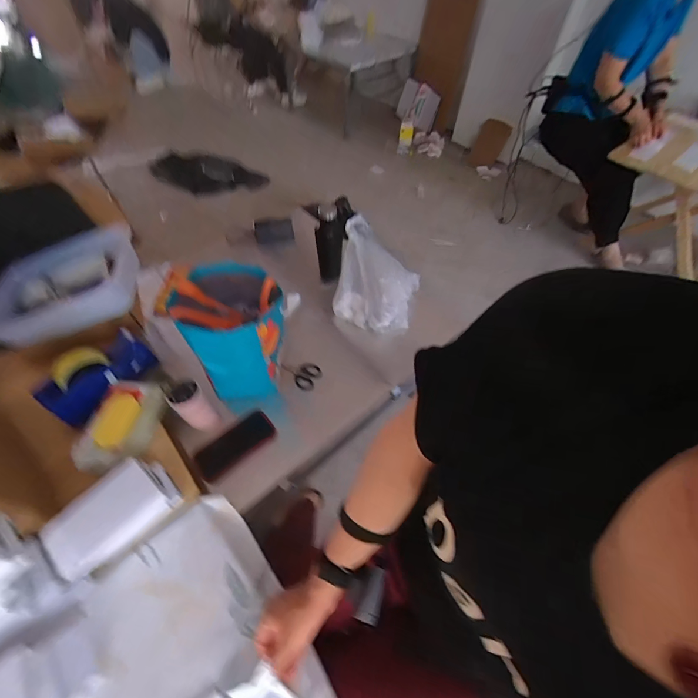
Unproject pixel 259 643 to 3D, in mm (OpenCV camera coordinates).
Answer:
(-130, 427, 474)

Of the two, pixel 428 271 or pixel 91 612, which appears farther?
pixel 428 271

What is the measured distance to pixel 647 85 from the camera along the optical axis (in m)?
1.482

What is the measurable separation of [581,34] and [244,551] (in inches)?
107.47

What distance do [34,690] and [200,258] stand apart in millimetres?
1890

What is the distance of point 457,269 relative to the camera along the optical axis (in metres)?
1.847

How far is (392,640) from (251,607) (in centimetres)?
22.5

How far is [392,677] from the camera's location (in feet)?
1.478

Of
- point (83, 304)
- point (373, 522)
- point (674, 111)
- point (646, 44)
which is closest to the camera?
point (373, 522)

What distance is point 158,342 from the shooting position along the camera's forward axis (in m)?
0.966

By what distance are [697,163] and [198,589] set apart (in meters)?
2.393

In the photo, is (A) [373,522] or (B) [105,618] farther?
(B) [105,618]

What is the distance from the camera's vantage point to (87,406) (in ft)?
2.126

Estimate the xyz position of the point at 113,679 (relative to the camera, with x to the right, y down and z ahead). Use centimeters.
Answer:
(-33.3, 46.8, 46.3)

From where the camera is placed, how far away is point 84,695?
442mm

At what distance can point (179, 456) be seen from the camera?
0.654 meters

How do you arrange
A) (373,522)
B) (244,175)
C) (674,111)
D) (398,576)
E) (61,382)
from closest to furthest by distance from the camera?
1. (373,522)
2. (398,576)
3. (61,382)
4. (674,111)
5. (244,175)

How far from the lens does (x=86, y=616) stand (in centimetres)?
49.9

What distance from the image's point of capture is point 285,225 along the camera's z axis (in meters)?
1.218

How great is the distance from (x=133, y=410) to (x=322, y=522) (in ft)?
2.150

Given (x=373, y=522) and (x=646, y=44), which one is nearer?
(x=373, y=522)

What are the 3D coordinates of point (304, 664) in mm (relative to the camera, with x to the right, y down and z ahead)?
(-66, 461, 478)

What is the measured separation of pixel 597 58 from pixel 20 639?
2.376 meters
